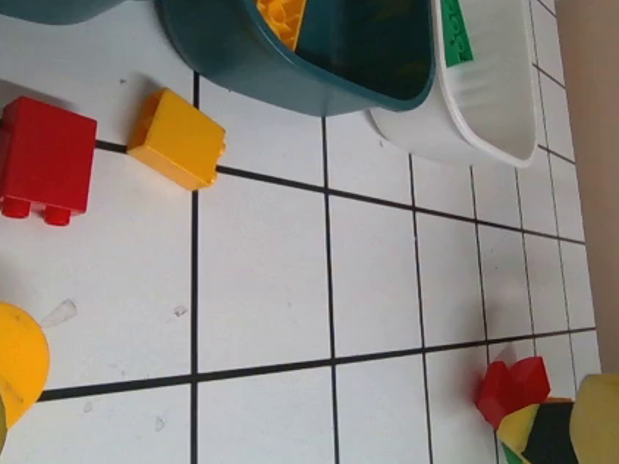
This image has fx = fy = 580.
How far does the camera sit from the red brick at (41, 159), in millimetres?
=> 206 mm.
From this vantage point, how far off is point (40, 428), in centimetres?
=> 21.1 cm.
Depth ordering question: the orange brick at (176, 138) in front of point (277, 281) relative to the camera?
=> Yes.
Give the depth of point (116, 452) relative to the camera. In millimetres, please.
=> 234 mm.
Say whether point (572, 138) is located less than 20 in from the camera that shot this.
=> No.
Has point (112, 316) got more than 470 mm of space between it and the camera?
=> No.
